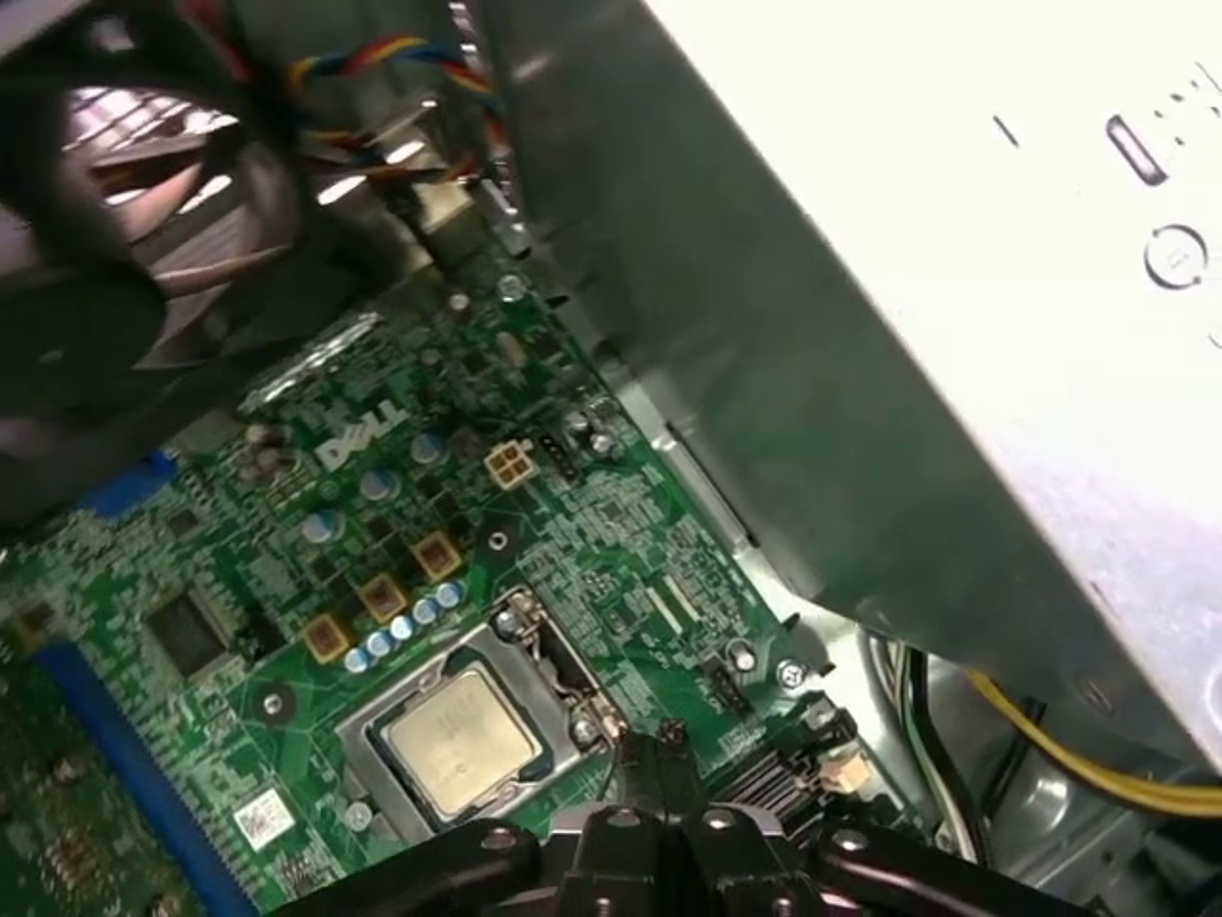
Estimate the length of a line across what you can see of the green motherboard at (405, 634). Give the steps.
Actual span: about 15.9 cm
Endpoints: (178, 793), (657, 459)
Span in pixels = sqrt((657 - 178)^2 + (793 - 459)^2) = 584 px
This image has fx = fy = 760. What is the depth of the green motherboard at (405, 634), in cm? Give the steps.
Distance from the camera = focal length * actual span / span in pixels = 760 * 15.9 / 584 = 20.7 cm
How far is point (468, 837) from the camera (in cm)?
10.1
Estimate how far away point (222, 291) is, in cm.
14.7
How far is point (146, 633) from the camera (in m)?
0.205
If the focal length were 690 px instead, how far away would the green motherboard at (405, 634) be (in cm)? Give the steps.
Distance from the camera = focal length * actual span / span in pixels = 690 * 15.9 / 584 = 18.8 cm
